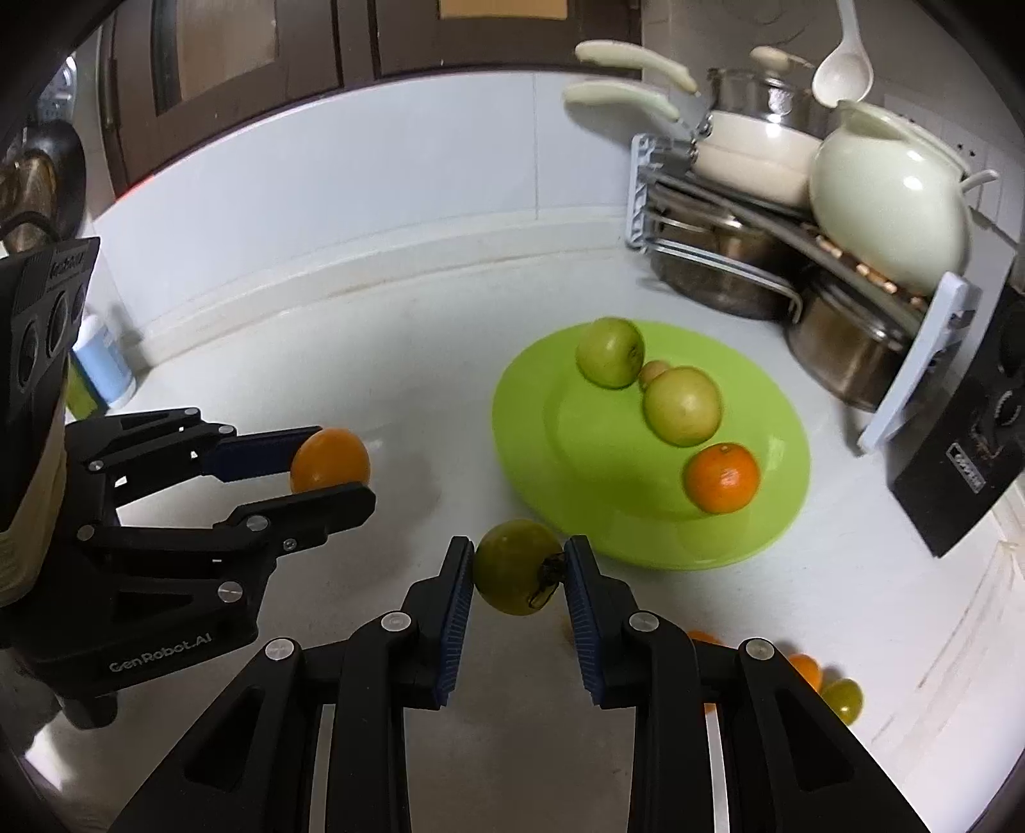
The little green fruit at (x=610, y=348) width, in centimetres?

~4.7 centimetres

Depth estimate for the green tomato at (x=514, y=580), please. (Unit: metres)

~0.106 metres

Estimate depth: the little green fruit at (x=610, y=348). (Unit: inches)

~10.0 inches

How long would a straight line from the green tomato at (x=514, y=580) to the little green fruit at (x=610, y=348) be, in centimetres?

~19.0 centimetres

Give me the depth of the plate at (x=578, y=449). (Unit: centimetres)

~24.4 centimetres

